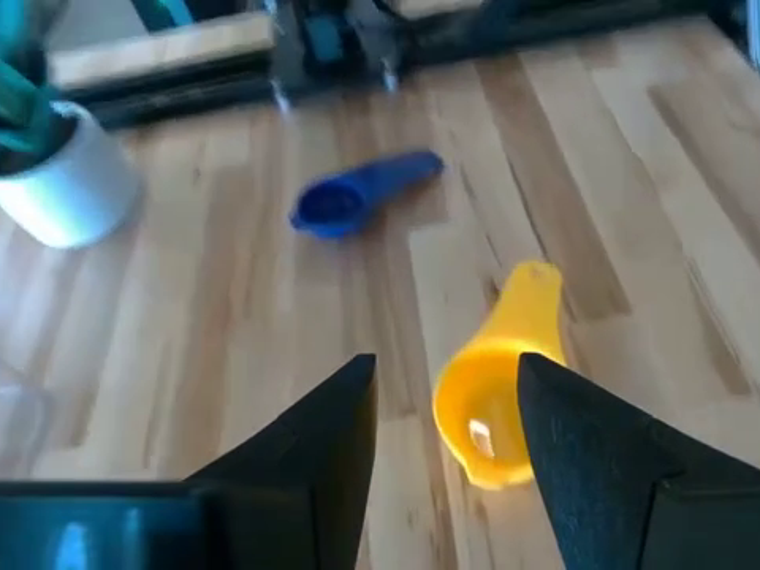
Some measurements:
Q1. distance from fingertips to the yellow cup seen at [496, 395] in centimetres? Digits only.
A1. 17.2

